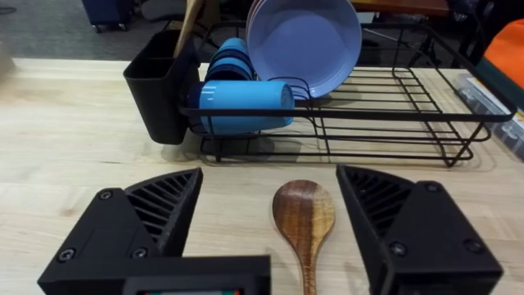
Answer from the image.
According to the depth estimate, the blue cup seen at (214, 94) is 37.3 cm from the camera.
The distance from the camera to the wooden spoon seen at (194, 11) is 42.9 cm.
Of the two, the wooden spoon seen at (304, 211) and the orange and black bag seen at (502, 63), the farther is the orange and black bag.
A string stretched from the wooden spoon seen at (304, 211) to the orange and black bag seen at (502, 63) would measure 47.3 cm.
